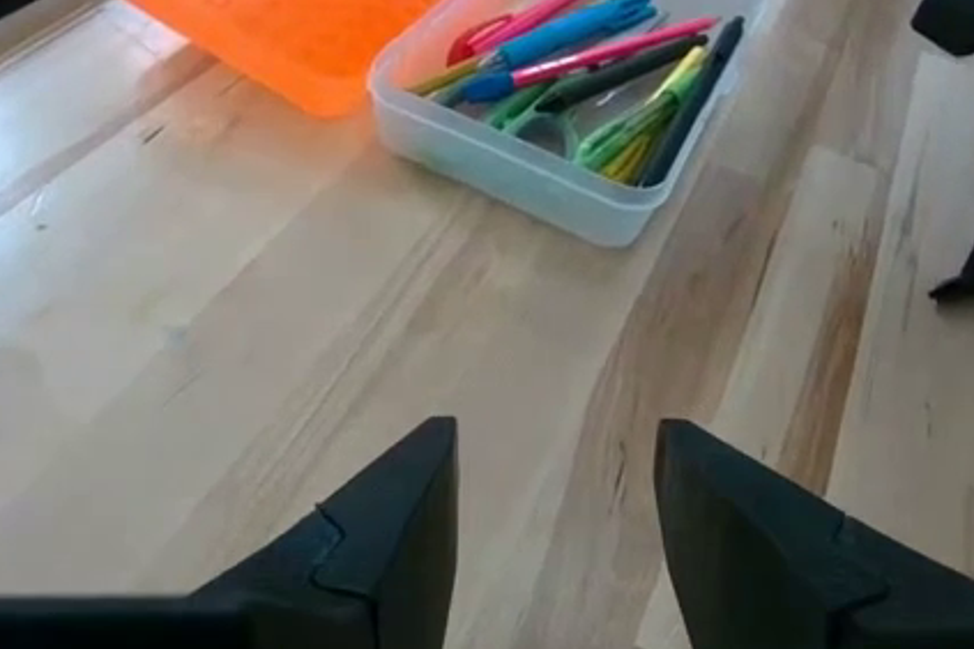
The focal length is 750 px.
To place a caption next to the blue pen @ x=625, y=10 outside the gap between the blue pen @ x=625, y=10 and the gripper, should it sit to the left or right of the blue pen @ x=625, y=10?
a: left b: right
b: right
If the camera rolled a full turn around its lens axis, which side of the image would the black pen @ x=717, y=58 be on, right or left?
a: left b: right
b: right
